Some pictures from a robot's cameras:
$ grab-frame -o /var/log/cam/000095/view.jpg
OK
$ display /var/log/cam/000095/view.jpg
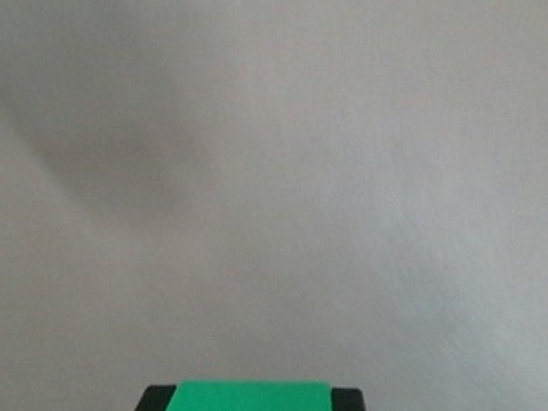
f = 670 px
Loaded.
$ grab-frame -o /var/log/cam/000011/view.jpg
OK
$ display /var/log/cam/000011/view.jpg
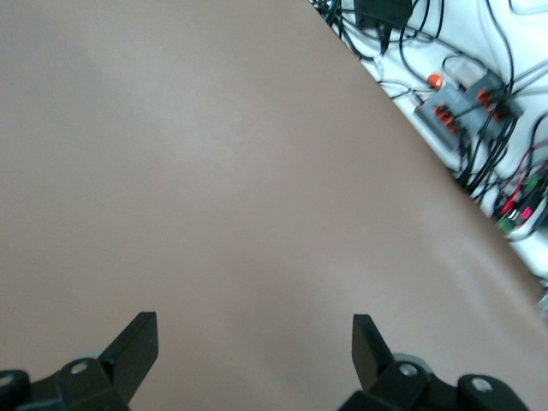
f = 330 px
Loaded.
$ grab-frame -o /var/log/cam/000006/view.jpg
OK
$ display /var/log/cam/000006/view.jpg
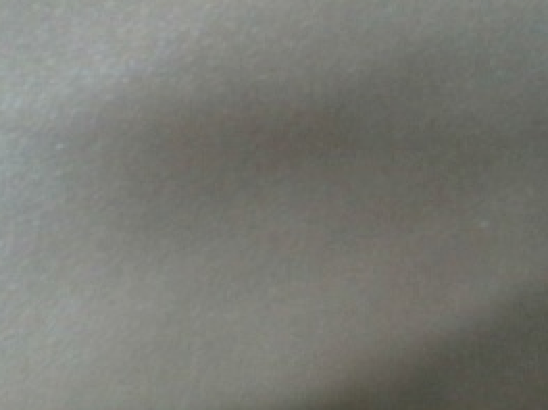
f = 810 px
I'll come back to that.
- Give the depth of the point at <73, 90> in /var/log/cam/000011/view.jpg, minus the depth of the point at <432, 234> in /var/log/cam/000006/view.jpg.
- 34.3 centimeters
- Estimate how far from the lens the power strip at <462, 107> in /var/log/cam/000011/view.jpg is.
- About 55.2 centimeters
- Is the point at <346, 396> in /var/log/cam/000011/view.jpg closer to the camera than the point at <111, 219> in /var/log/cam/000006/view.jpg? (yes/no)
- No
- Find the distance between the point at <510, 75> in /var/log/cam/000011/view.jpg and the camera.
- About 54.8 centimeters
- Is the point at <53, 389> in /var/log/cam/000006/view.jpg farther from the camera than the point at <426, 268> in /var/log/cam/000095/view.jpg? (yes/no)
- No
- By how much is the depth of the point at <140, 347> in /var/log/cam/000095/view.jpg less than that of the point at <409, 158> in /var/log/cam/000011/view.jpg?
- 29.8 centimeters
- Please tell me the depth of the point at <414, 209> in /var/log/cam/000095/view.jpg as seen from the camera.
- About 24.6 centimeters
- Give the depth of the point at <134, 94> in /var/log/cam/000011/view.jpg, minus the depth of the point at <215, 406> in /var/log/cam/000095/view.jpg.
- 34.6 centimeters
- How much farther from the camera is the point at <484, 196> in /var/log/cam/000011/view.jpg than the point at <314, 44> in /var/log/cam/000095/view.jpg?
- 35.4 centimeters
